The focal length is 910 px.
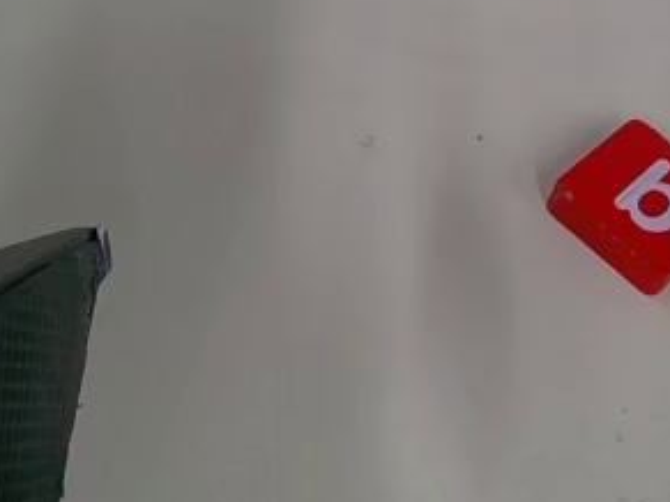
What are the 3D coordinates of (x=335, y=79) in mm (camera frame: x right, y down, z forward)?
(0, -41, 214)

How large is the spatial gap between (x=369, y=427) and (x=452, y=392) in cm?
1.7

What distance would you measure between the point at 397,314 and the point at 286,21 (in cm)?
8.5

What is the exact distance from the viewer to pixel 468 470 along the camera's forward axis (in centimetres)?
16.6

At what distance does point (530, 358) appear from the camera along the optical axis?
0.588 ft

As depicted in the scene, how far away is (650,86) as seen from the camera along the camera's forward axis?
0.220 meters

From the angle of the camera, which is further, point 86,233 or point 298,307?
point 298,307

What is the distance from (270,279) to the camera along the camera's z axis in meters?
0.184

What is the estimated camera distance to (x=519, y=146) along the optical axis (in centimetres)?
20.8

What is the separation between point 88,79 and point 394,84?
0.234 feet

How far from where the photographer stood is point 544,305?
0.186m

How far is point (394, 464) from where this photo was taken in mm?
166

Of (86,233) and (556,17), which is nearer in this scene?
(86,233)

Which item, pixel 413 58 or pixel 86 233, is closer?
pixel 86 233

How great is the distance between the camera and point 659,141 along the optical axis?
0.198 metres

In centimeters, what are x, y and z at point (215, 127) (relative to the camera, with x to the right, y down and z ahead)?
(-2.7, -2.8, 20.4)

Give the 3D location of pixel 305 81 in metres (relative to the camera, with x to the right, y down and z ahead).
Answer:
(-0.007, -0.040, 0.213)

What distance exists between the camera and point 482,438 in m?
0.170

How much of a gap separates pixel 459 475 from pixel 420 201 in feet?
0.197

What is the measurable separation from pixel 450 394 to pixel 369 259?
0.033 m
